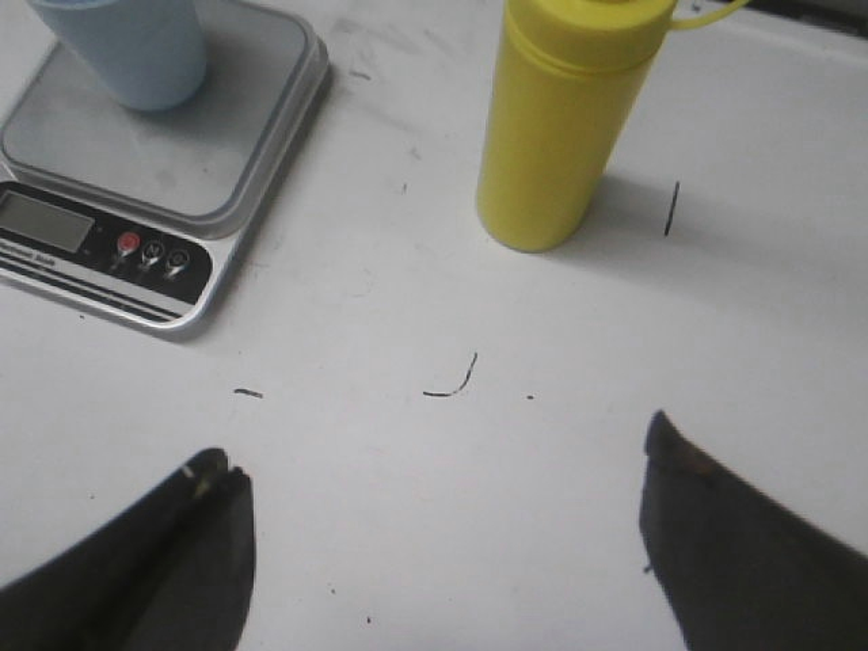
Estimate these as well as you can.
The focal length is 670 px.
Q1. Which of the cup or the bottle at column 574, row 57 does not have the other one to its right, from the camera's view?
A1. The bottle.

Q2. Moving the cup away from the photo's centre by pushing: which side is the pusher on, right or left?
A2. Right.

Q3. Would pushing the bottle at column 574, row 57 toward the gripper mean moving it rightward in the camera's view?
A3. No.

